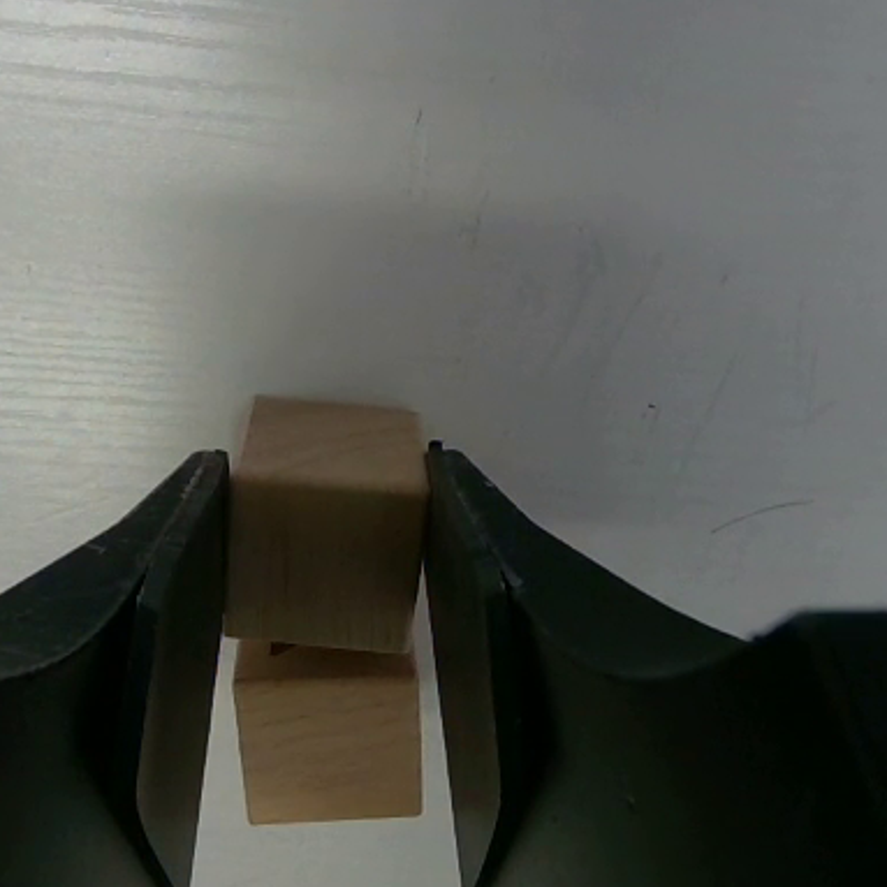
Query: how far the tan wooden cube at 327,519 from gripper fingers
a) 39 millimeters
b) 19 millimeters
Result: b)
